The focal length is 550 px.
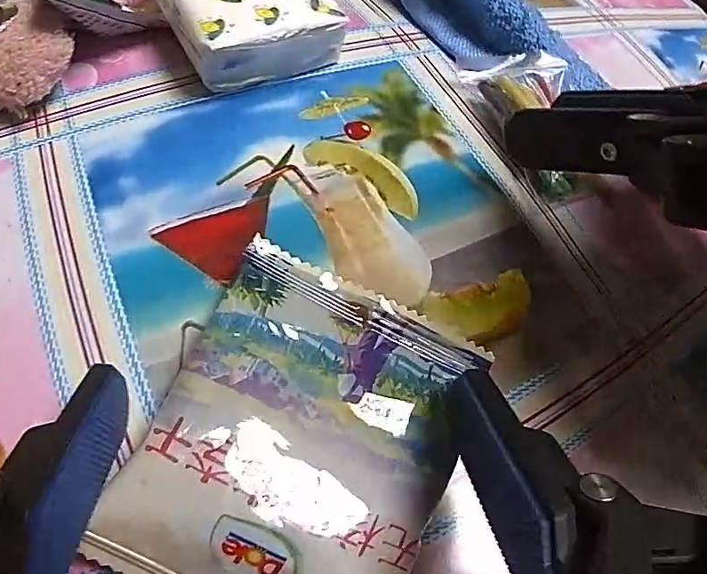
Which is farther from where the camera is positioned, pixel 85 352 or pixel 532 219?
pixel 532 219

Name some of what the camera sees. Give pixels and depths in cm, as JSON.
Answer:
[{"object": "Dole snack packet", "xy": [294, 463], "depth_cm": 11.3}]

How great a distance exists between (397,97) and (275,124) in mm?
49

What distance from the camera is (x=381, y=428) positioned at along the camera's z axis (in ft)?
0.395

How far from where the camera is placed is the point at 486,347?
0.145 metres

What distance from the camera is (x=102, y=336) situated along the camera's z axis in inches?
4.94

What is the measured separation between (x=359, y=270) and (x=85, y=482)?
0.297ft

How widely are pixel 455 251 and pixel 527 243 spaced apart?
26 mm

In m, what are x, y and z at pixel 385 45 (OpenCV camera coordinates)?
(0.015, -0.096, 0.205)

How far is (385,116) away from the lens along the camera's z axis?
0.602 feet

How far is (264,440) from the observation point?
0.375ft

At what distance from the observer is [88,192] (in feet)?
0.475

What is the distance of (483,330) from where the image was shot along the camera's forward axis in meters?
0.148

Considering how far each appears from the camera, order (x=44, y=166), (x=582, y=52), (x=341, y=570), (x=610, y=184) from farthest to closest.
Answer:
(x=582, y=52), (x=610, y=184), (x=44, y=166), (x=341, y=570)

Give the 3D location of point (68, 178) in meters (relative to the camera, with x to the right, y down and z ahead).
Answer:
(-0.085, -0.032, 0.146)

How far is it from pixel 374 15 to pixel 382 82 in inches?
1.85

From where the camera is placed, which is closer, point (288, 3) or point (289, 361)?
point (289, 361)

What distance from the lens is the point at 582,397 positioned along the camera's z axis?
143 millimetres
